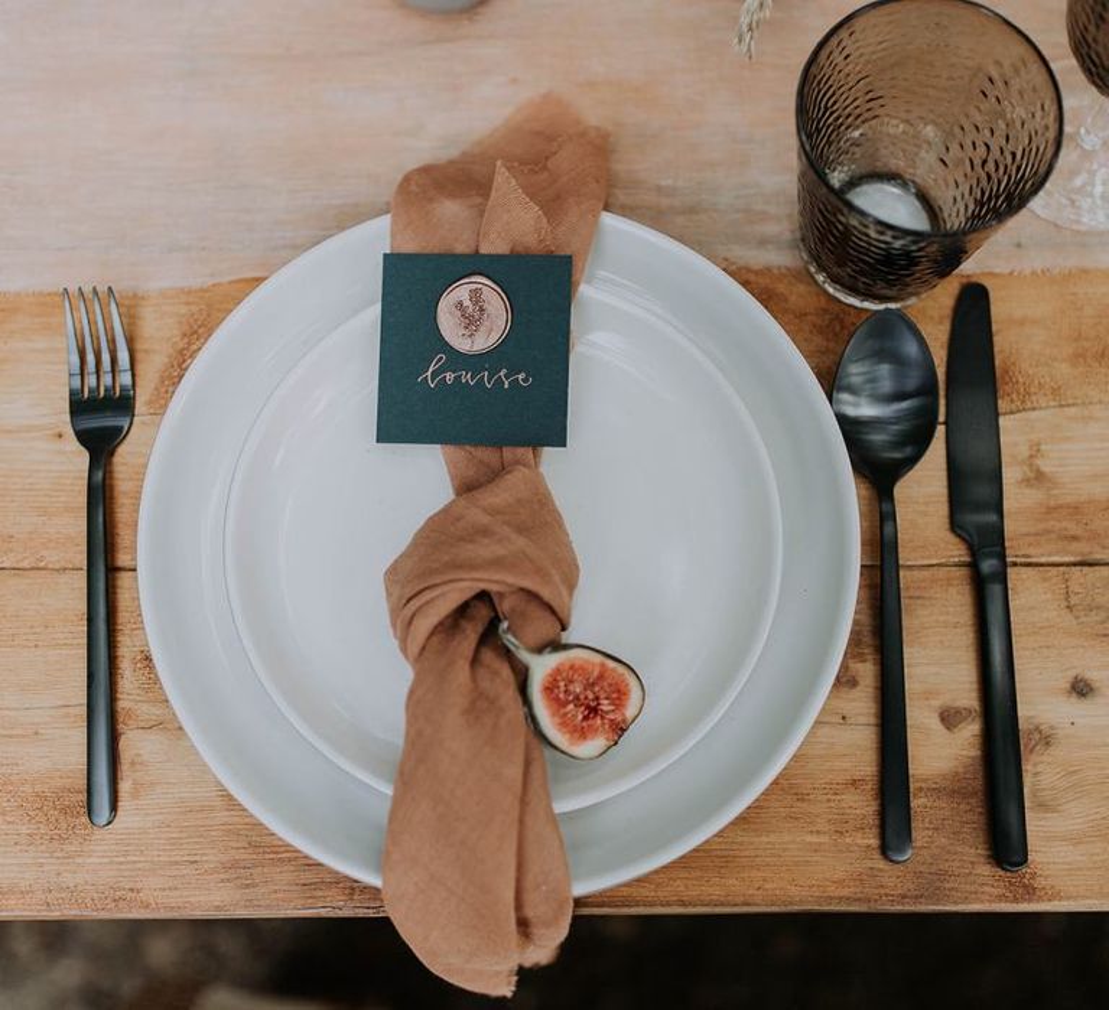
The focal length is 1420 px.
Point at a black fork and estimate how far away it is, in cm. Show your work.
Pixel: (97, 435)
Opposite edges: (97, 292), (101, 824)
Apparent size = sqrt((101 - 97)**2 + (824 - 292)**2) = 532 px
Actual size ~ 21.3 cm
Depth = focal length * actual size / apparent size = 1420 * 21.3 / 532 = 56.9 cm
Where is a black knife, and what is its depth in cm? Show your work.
Pixel: (986, 553)
Opposite edges: (965, 289), (1012, 869)
Apparent size = sqrt((1012 - 965)**2 + (869 - 289)**2) = 582 px
Actual size ~ 22.6 cm
Depth = focal length * actual size / apparent size = 1420 * 22.6 / 582 = 55.1 cm
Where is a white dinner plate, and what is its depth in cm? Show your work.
Pixel: (254, 411)
Opposite edges: (139, 556), (855, 538)
Apparent size = sqrt((855 - 139)**2 + (556 - 538)**2) = 716 px
Actual size ~ 26.8 cm
Depth = focal length * actual size / apparent size = 1420 * 26.8 / 716 = 53.2 cm
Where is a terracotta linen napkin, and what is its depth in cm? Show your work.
Pixel: (470, 579)
Opposite edges: (462, 983), (527, 103)
Apparent size = sqrt((527 - 462)**2 + (983 - 103)**2) = 882 px
Actual size ~ 31.5 cm
Depth = focal length * actual size / apparent size = 1420 * 31.5 / 882 = 50.7 cm
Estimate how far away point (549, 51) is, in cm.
59.8
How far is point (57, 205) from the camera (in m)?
0.591
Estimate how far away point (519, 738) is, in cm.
49.8
